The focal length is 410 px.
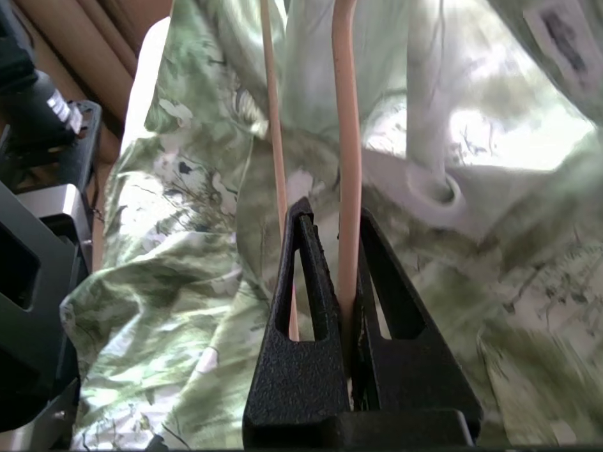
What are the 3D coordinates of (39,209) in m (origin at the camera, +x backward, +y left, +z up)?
(-0.526, 0.339, 0.021)

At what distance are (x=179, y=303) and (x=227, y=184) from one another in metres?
0.139

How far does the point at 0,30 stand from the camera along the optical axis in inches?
21.05

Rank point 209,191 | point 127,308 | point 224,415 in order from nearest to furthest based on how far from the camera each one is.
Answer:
point 224,415 < point 127,308 < point 209,191

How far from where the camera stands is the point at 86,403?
1.095ft

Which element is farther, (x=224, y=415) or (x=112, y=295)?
(x=112, y=295)

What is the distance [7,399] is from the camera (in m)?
0.381

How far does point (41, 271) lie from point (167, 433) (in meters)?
0.246

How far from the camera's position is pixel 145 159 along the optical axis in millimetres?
518

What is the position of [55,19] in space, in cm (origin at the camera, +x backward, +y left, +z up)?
(-122.1, 74.0, 62.2)

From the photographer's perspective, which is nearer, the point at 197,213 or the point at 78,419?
the point at 78,419

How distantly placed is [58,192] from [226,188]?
264mm

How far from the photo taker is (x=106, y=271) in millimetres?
379

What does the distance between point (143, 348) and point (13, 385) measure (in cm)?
14.4

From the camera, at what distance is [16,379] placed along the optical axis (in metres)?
0.379

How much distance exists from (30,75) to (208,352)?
51.7 centimetres

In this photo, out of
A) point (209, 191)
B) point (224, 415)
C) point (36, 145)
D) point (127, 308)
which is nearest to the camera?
point (224, 415)

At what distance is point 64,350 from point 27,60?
409 mm

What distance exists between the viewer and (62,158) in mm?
612

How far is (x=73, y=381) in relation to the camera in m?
0.439

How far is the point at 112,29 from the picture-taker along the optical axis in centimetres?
136.8

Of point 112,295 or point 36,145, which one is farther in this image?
point 36,145

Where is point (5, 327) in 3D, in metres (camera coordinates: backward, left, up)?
(-0.358, 0.263, -0.090)
